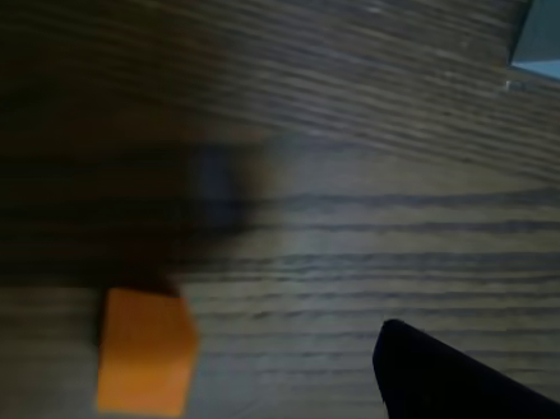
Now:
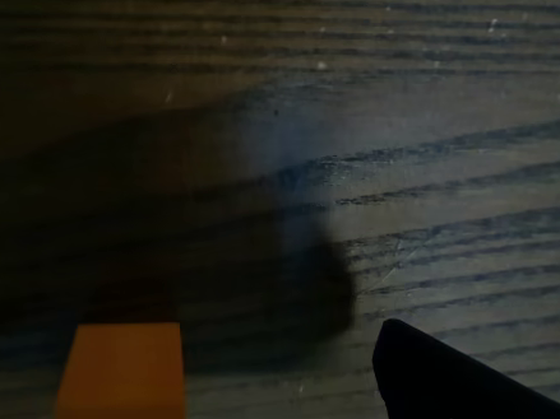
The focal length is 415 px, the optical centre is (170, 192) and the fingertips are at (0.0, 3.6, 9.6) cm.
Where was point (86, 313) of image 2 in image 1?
[117, 278]
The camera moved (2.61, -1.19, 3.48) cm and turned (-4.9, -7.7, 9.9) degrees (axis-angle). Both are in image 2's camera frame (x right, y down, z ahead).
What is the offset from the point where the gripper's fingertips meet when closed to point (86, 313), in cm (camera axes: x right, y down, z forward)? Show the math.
Same point in image 1: (117, 278)
Lens distortion: small
Without the rotation = (117, 278) rotated by (4.9, 7.7, -9.9) degrees = (185, 244)
Shift in x = 185 − 86 = 99 px
Pixels from centre = 185 − 170 = 15 px
Depth = (focal length × move right − pixels from centre × move ahead) ÷ shift = (415 × 2.61 − 15 × 3.48) ÷ 99 = (1083.15 − 52.2) ÷ 99 = 1030.95 ÷ 99 = 10.4 cm
Right of the camera = (x − centre x) × depth ÷ focal length = (86 − 170) × 10.4 ÷ 415 = -2.1 cm
Down from the camera = (y − centre y) × depth ÷ focal length = (313 − 192) × 10.4 ÷ 415 = 3.0 cm
Offset = (right, down, depth) − fingertips = (-2.1, 3.0, 10.4) − (0.0, 3.6, 9.6) = (-2.1, -0.6, 0.8) cm
Is that point where the fingertips would close? maybe
